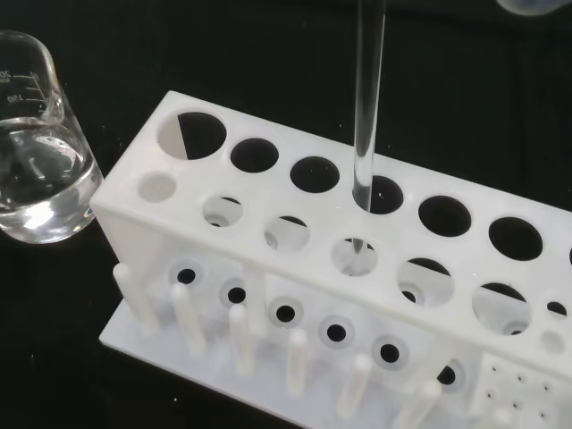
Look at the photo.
Q: does the camera sit more than 0.5 meters from the surface at (137, 382)
A: nope
Q: Length of the straight line joining the rod at (367, 107) and the surface at (90, 71)? Answer in a sentence.
A: I get 0.281 meters.
Q: Would the rack at (296, 260) be more than 0.11 meters from the camera in this shot?
A: yep
Q: Estimate the real-world distance between the surface at (304, 75) and the rack at (296, 260). Tell me briefly.
A: Approximately 0.216 meters.
